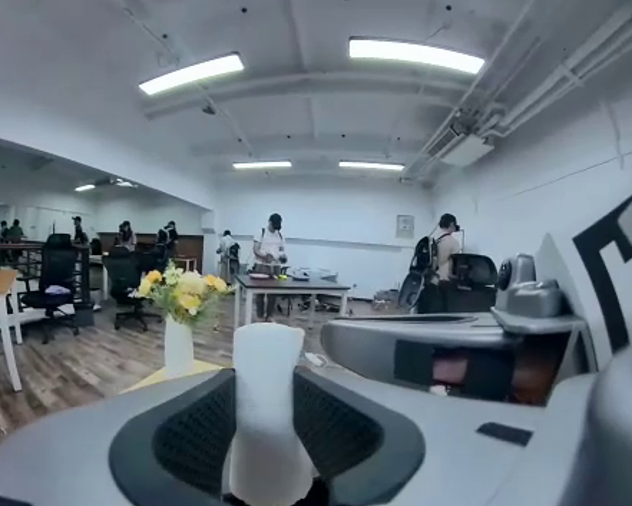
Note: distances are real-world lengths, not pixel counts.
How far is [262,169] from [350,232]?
2617mm

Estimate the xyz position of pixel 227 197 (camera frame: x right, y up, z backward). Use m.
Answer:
(-2.255, 1.502, -5.259)

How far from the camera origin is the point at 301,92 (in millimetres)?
2630

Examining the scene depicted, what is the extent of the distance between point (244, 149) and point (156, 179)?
1947 millimetres

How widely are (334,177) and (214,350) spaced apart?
4.72m

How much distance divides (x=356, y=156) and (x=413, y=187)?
188.7cm

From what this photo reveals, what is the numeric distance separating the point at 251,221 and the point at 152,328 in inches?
145.00

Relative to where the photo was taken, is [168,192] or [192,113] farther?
[168,192]

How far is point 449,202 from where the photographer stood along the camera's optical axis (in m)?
4.59

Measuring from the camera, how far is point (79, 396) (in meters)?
0.70

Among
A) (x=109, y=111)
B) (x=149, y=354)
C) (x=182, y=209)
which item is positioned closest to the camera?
(x=149, y=354)

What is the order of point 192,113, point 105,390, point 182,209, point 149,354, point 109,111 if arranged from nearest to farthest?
point 105,390 < point 149,354 < point 109,111 < point 192,113 < point 182,209

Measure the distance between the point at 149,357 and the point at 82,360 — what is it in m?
0.62

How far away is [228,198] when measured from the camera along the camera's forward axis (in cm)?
526.3

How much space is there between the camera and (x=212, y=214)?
511.6cm

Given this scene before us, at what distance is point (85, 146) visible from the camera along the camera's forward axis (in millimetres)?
1720

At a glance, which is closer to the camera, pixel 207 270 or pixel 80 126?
pixel 80 126

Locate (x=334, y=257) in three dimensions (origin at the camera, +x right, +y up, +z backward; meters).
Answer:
(0.451, -0.101, -5.305)

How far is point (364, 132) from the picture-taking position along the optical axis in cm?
396.8

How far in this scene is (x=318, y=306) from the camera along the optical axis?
4.14 meters

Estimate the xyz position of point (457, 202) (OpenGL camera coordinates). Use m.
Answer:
(2.920, 1.030, -4.258)

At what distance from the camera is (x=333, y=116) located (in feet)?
11.55

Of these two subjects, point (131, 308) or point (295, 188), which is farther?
point (295, 188)
